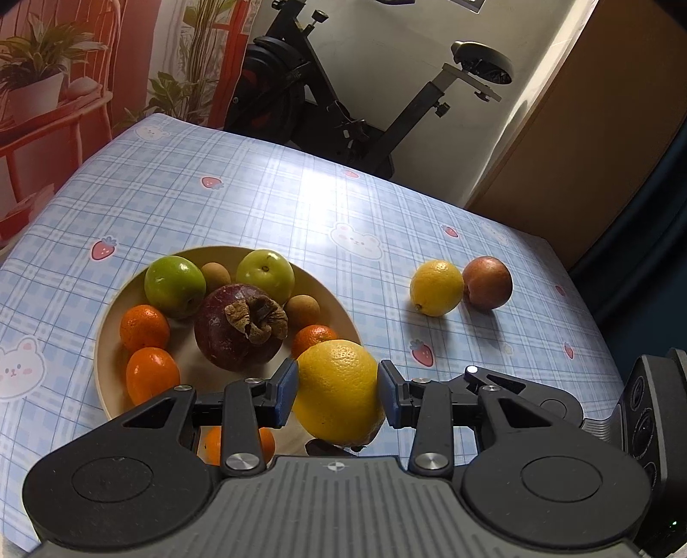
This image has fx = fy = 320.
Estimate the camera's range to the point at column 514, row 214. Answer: 65cm
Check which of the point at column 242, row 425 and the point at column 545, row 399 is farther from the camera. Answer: The point at column 545, row 399
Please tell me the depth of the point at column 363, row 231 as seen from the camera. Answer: 38cm
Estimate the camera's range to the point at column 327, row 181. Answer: 44cm
